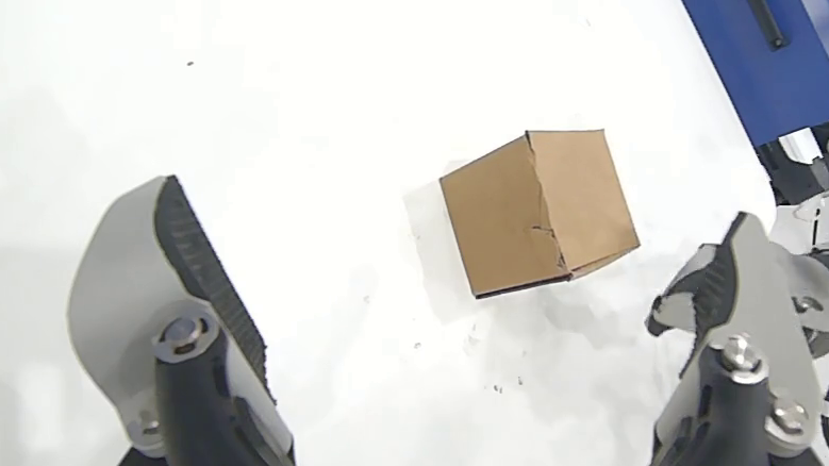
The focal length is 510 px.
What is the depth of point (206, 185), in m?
0.241
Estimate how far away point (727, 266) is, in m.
0.102
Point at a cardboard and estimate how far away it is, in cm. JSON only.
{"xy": [539, 210], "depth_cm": 28.5}
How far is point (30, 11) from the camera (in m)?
0.213
